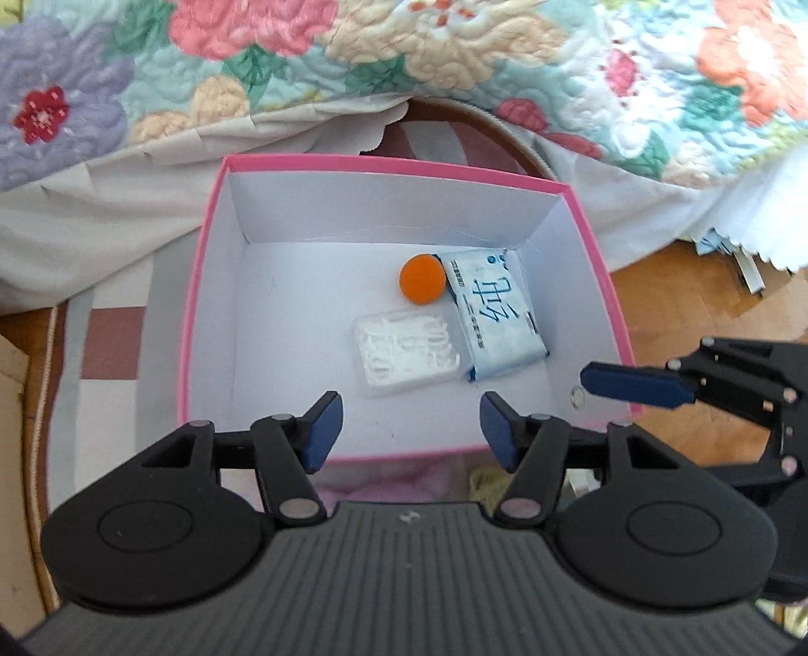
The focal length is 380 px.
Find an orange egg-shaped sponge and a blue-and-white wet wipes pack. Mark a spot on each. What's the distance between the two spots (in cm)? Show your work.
Orange egg-shaped sponge: pixel (422, 285), depth ≈ 31.2 cm
Blue-and-white wet wipes pack: pixel (493, 318), depth ≈ 32.1 cm
Difference across the image ≈ 6.8 cm
Depth difference = 32.1 − 31.2 = 0.9 cm
Straight-line distance = √(difference across the image² + depth difference²) = √(6.8² + 0.9²) = 6.9 cm
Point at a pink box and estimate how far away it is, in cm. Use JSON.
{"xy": [202, 283], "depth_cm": 20.0}
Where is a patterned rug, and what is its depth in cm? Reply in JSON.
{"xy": [111, 343], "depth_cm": 25.6}
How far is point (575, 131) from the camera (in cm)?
26.2
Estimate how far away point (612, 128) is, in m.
0.25
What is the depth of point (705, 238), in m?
0.47
